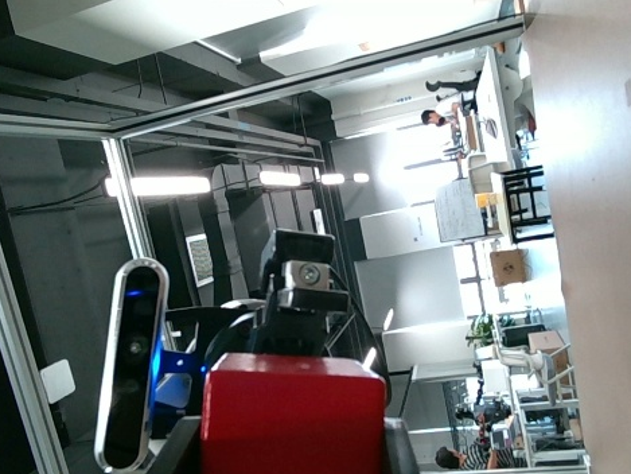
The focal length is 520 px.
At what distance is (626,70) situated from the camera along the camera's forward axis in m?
0.601

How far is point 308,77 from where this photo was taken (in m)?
1.380

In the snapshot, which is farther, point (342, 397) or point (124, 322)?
point (124, 322)

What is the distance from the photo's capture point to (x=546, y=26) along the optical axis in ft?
3.285

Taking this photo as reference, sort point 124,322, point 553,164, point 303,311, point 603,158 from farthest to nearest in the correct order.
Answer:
point 553,164 > point 603,158 > point 124,322 > point 303,311

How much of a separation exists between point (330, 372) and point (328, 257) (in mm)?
101

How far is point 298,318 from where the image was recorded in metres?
0.232

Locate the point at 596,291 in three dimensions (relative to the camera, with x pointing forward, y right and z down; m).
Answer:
(0.923, 0.511, 0.099)

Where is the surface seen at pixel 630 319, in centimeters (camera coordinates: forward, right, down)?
(73.4, 45.7, 12.0)

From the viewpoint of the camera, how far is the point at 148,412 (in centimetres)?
26.6

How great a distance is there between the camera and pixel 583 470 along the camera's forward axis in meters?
1.351

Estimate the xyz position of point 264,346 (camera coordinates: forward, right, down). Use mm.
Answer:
(233, -23, 49)

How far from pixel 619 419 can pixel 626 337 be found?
0.714 ft

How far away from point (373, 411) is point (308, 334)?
0.286 feet

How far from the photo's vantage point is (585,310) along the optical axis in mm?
1045

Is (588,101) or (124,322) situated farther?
(588,101)

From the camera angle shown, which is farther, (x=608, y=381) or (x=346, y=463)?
(x=608, y=381)

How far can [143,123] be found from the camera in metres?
1.586

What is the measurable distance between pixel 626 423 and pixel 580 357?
37.3 cm

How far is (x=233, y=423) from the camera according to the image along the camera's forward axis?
15.0cm

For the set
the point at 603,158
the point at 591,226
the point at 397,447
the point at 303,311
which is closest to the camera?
the point at 397,447

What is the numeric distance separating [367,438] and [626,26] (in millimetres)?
623
